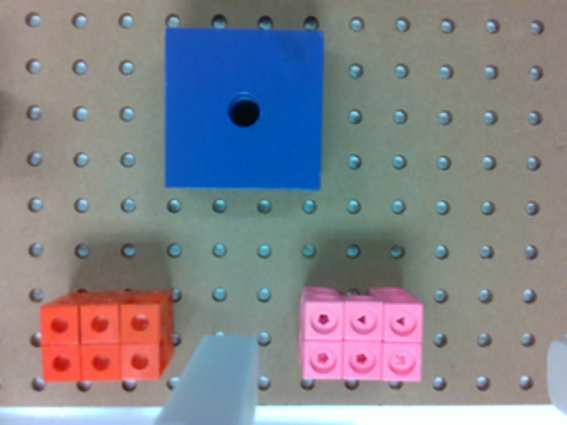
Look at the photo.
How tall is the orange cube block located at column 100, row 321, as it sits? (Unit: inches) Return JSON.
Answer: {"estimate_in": 1.5}
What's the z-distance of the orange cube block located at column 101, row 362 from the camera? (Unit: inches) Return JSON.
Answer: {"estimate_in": 10.8}
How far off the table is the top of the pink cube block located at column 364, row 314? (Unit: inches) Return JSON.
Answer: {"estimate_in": 1.6}
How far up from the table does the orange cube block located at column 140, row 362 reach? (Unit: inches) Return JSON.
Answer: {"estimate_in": 1.5}
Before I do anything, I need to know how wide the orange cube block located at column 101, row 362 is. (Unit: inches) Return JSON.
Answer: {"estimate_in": 0.7}
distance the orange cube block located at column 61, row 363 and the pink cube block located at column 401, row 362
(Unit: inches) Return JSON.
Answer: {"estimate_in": 6.7}
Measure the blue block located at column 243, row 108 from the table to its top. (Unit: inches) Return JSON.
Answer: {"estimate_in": 1.2}
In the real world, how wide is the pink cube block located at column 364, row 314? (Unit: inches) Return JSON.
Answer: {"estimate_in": 0.7}
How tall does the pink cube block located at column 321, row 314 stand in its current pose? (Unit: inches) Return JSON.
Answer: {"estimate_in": 1.6}
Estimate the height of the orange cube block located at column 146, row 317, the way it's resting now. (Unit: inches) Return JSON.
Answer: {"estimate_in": 1.5}
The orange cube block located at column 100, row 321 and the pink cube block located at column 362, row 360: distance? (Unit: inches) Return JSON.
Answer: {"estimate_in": 5.3}
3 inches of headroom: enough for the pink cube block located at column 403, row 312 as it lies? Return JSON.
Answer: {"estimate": true}
